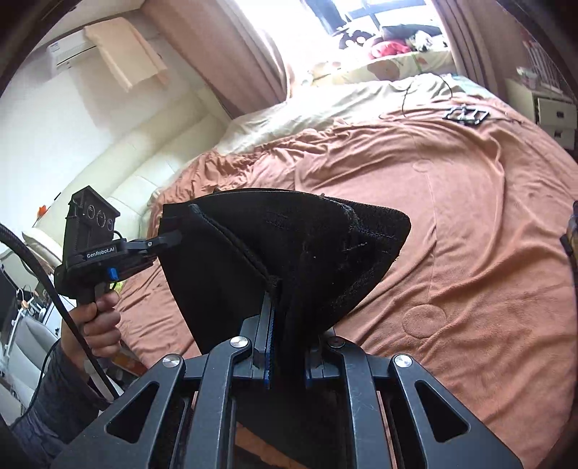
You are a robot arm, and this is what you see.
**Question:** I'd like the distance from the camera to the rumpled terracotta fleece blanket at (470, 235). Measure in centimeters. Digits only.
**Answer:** 22.5

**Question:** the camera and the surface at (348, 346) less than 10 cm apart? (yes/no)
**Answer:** Yes

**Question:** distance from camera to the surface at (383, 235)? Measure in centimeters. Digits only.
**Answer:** 7.9

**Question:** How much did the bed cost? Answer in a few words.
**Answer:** Can't tell from the photo.

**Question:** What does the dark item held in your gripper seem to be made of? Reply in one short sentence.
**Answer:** It seems to be made of soft black fabric.

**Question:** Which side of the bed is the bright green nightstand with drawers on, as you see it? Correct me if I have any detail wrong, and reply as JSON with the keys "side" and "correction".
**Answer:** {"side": "right", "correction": "The nightstand is whitish, not bright green."}

